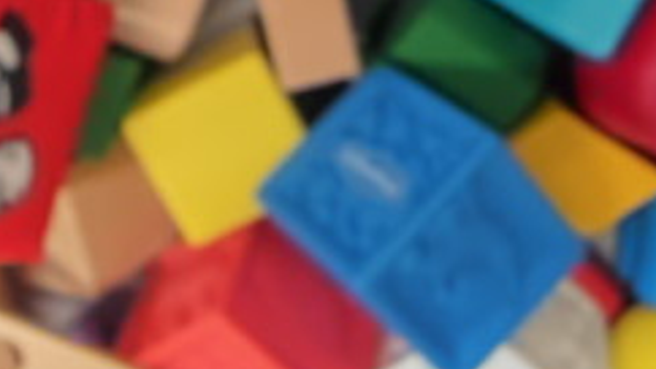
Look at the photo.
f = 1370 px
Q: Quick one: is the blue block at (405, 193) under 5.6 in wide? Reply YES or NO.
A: YES
